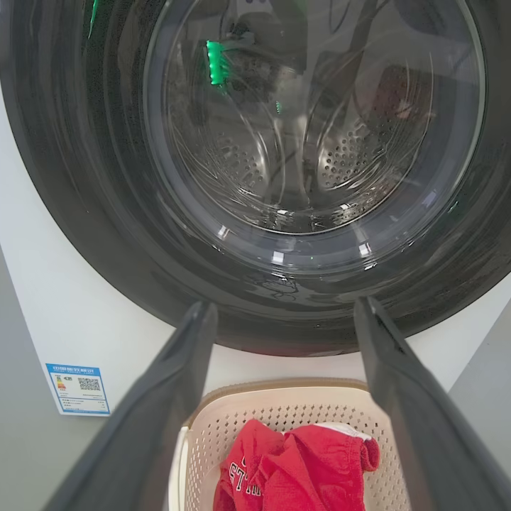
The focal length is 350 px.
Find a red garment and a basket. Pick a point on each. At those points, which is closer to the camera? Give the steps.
Red garment: at (294, 470), depth ≈ 36.1 cm
Basket: at (292, 403), depth ≈ 46.7 cm
Depths: 36.1 < 46.7
Closer to the camera: red garment
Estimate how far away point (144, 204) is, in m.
0.301
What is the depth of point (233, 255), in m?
0.358
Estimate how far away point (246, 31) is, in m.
0.271
